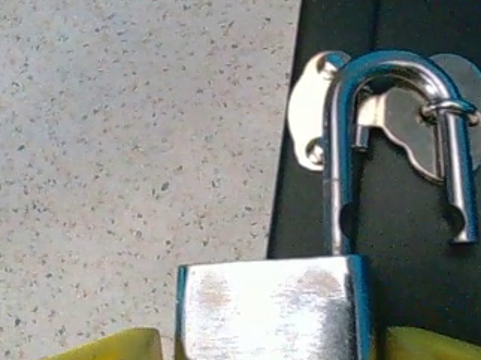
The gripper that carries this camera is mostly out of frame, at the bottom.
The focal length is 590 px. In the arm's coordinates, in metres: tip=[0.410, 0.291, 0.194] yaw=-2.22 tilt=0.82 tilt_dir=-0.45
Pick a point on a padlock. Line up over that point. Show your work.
Padlock: at (269, 351)
Going straight down, the gripper lands at: (273, 357)
Gap right in the picture ≈ 0.001 m
Gap up in the picture ≈ 0.001 m
Picture right, in the arm's axes = (cos(yaw), sin(yaw)) = (cos(-2.22), sin(-2.22)) = (-0.605, -0.797)
Picture up, in the arm's axes = (-sin(yaw), cos(yaw)) = (0.797, -0.605)
Move = gap right × picture right + gap up × picture up = 0.001 × (-0.605, -0.797) + 0.001 × (0.797, -0.605) = (0.000, -0.001) m
Target = tip + move = (0.410, 0.291) + (0.000, -0.001) = (0.410, 0.290) m
Length of the move = √(0.000² + (-0.001)²) = 0.001 m
Already lined up (within 0.02 m)? 0.001 < 0.02, so yes
